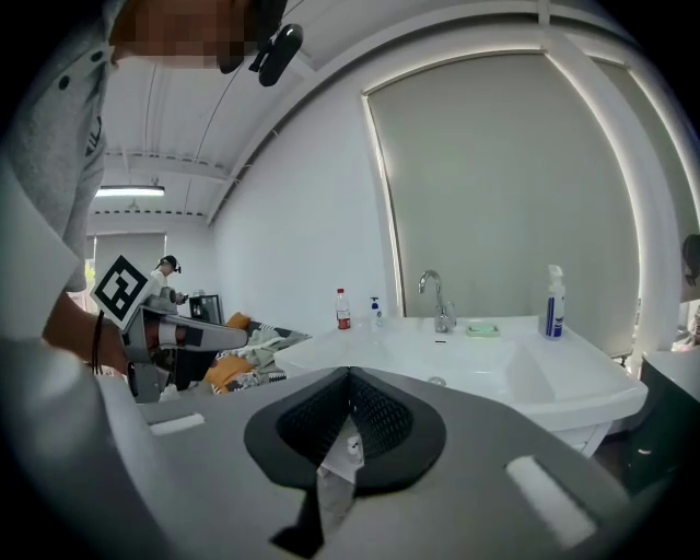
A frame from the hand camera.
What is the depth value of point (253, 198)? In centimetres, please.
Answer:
approximately 161.6 cm
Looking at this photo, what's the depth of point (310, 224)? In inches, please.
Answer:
approximately 42.9 in
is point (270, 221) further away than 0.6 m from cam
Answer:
yes
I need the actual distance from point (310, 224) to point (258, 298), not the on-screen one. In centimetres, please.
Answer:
approximately 106.0 cm
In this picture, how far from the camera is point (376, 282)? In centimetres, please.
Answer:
approximately 84.4 cm
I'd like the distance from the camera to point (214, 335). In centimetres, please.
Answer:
approximately 14.7 cm
